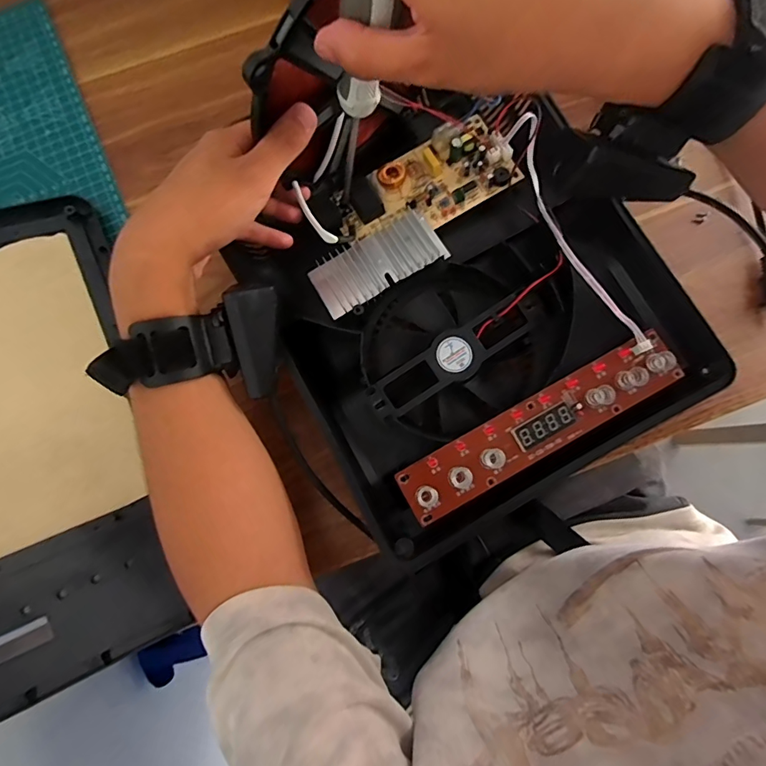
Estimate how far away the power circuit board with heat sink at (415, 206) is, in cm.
35.4
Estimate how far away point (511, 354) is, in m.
0.319
